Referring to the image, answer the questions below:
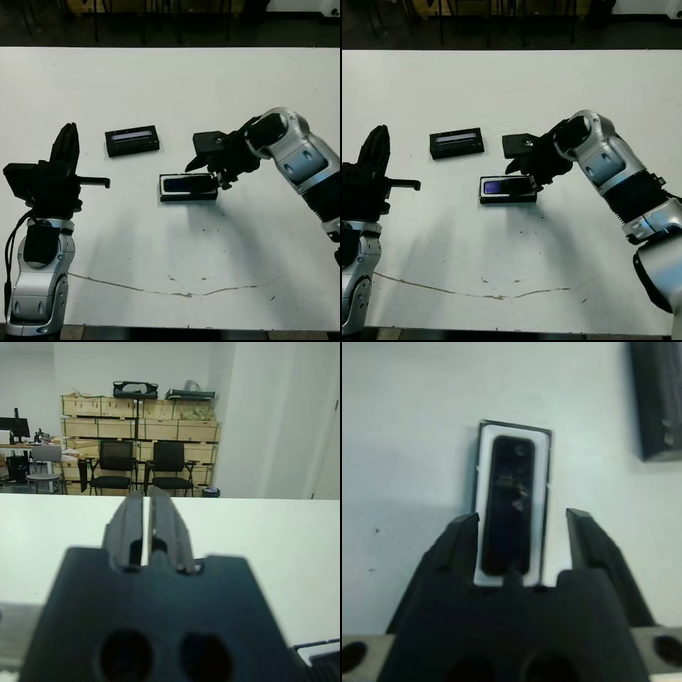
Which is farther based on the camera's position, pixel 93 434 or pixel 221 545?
pixel 93 434

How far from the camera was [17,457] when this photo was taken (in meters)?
3.320

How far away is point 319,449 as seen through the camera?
2610 mm

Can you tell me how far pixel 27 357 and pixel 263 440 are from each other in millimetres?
4516

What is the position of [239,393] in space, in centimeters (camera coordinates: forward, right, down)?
(257.4, 80.5, -139.7)

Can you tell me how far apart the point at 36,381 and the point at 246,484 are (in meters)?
4.298

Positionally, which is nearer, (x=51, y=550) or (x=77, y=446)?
(x=51, y=550)

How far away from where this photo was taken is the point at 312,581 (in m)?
0.324

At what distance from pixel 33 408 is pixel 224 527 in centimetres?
492.1

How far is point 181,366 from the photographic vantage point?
3.032 metres

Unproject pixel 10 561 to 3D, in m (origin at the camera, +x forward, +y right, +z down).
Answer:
(0.290, -0.242, 0.075)

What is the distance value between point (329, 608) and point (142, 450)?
9.672 feet

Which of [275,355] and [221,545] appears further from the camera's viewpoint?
[275,355]

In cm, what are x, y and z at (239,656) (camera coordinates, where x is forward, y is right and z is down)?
(4.2, 1.3, 2.8)

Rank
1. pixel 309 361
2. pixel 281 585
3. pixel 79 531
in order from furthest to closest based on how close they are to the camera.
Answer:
pixel 309 361, pixel 79 531, pixel 281 585

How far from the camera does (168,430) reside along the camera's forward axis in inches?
115.87

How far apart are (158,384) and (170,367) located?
0.280m

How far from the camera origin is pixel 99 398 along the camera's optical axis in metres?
2.822

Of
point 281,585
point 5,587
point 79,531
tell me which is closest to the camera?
point 5,587

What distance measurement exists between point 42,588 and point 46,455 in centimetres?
239.9

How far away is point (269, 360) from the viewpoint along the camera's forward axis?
8.015 ft

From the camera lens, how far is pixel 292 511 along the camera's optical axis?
0.639 metres

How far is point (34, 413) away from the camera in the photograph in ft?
12.897
